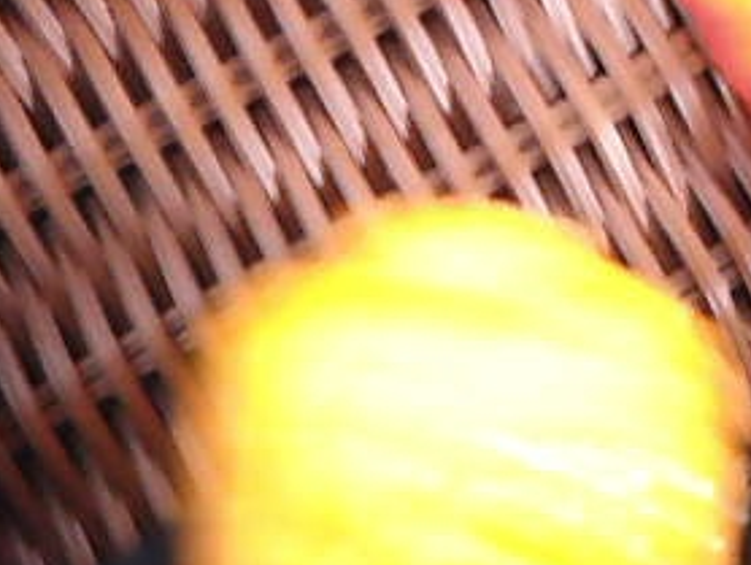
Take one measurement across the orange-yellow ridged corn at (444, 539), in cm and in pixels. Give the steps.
Real size ~ 4.5 cm
Edges: (179, 539), (738, 539)
Size in the image = 738 - 179 = 559 px
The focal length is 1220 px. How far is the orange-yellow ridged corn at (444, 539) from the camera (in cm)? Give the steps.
Distance = focal length * real size / size in the image = 1220 * 4.5 / 559 = 9.8 cm
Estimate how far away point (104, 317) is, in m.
0.14
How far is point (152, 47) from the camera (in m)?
0.14
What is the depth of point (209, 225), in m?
0.14
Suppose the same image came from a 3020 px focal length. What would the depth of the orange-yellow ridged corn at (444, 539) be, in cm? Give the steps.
Distance = focal length * real size / size in the image = 3020 * 4.5 / 559 = 24.3 cm
